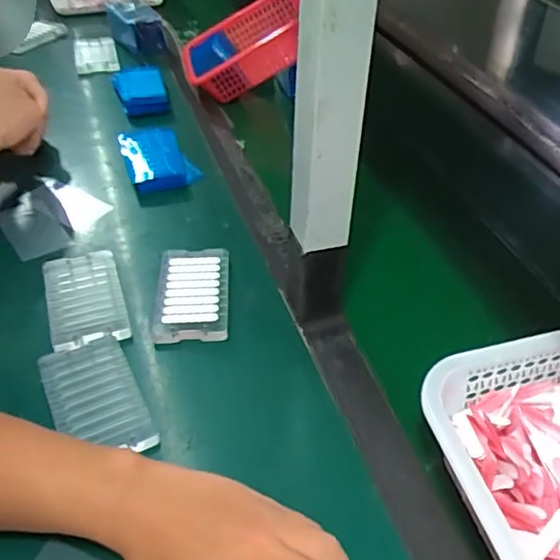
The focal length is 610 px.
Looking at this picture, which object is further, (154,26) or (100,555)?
(154,26)

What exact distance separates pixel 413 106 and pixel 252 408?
1.582 feet

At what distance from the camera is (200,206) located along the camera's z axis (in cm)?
73.7

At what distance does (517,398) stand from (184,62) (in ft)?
2.526

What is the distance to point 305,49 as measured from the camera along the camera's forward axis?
42.3cm

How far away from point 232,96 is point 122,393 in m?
0.579

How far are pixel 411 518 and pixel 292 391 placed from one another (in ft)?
0.461

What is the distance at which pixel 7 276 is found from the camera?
0.635m

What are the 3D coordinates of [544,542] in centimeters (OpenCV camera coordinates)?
(16.7, 16.6, 37.3)

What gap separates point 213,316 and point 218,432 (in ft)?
0.413

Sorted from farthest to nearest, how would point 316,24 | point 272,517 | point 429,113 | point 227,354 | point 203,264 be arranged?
point 429,113
point 203,264
point 227,354
point 316,24
point 272,517

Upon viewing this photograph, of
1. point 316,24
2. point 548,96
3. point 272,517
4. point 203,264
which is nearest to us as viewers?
point 272,517

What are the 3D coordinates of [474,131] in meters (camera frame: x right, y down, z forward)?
(0.279, -0.213, 0.851)

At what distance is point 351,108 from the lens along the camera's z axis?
44.9 centimetres

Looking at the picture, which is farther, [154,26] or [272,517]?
[154,26]

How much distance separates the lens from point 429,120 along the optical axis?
0.804m

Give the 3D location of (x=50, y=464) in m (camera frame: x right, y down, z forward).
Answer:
(-0.141, 0.114, 0.388)

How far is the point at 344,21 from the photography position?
39.1 cm

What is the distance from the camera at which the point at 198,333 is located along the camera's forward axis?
57.0 centimetres

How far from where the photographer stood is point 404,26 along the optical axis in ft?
4.077

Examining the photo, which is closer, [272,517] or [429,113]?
[272,517]

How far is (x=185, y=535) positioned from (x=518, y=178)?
672 mm

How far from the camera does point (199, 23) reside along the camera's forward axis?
120.0cm
